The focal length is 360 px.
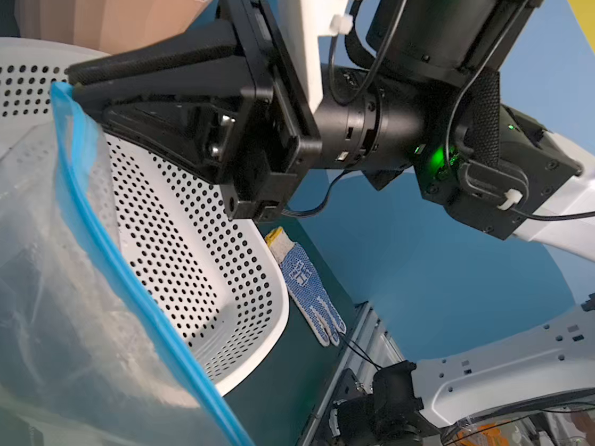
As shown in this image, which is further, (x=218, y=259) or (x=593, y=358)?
(x=218, y=259)

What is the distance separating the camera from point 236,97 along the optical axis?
0.17 metres

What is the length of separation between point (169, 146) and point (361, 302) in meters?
0.66

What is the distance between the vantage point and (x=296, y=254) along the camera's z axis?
2.150 ft

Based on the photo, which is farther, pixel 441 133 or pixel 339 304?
pixel 339 304

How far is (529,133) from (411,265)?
1.624 ft

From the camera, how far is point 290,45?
0.555ft

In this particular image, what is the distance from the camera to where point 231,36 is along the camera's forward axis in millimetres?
179

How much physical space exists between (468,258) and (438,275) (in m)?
0.06

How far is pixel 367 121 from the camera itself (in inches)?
8.56

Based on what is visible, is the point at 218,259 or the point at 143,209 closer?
the point at 143,209

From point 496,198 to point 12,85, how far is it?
404 millimetres

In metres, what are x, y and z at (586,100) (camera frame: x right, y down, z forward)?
(0.416, -0.164, 0.576)

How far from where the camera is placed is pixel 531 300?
2.233 ft

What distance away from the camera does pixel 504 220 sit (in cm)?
24.6

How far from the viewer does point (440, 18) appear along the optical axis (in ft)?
0.68

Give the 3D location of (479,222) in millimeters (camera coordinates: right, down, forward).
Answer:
(117, 1, 246)
